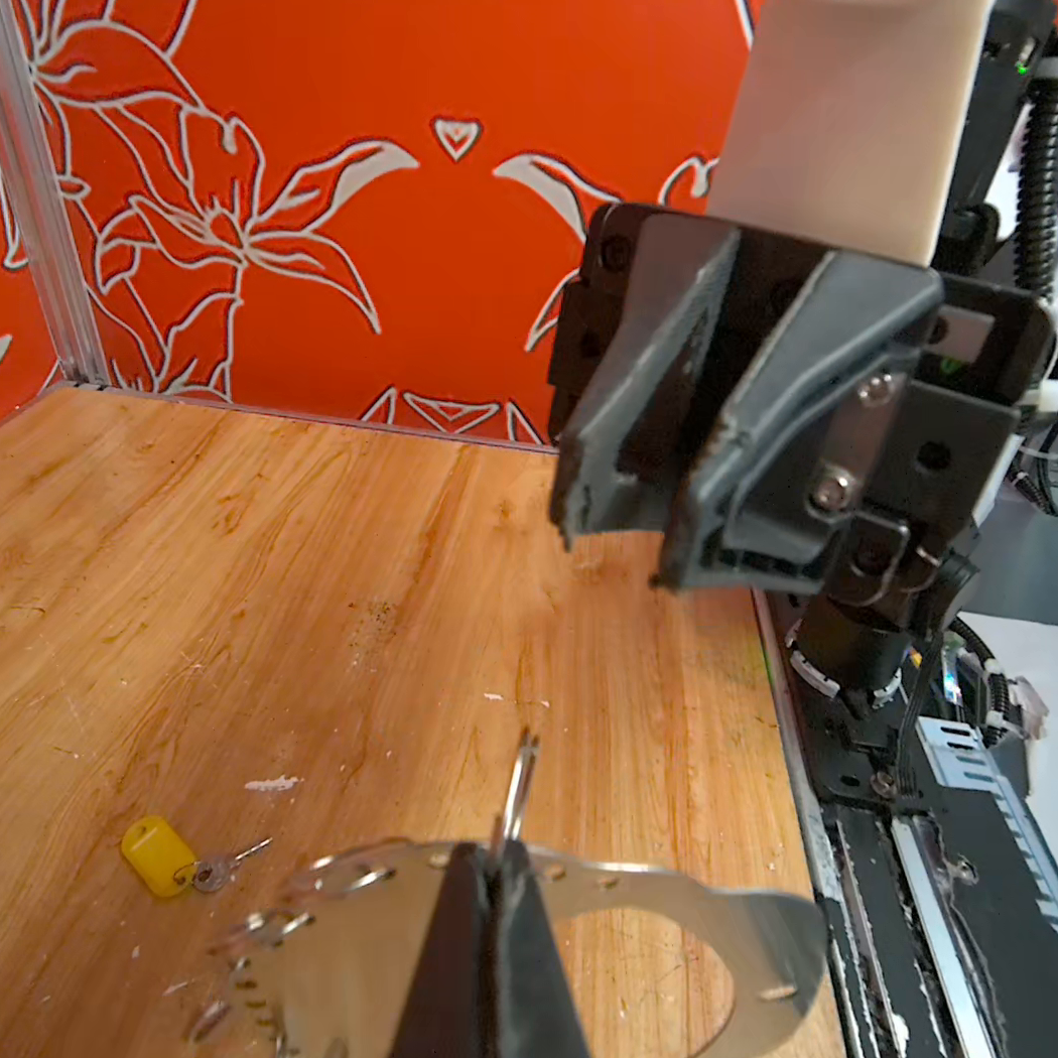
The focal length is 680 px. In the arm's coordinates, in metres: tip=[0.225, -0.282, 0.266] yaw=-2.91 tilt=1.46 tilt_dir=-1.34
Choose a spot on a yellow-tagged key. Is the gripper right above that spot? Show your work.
Yellow-tagged key: pixel (158, 850)
Where the gripper would land: below the image
Error right in the image: about -0.162 m
Error up in the image: about 0.148 m
Image right, in the arm's axes = (cos(yaw), sin(yaw)) = (cos(-2.91), sin(-2.91)) = (-0.973, -0.230)
Image up, in the arm's axes = (-sin(yaw), cos(yaw)) = (0.230, -0.973)
Move = error right * image right + error up * image up = -0.162 * (-0.973, -0.230) + 0.148 * (0.230, -0.973) = (0.192, -0.107) m
Target = tip + move = (0.225, -0.282) + (0.192, -0.107) = (0.417, -0.389) m
Distance to move = sqrt(0.192^2 + (-0.107)^2) = 0.220 m
Lined up (within 0.02 m)? 0.220 >= 0.02, so no
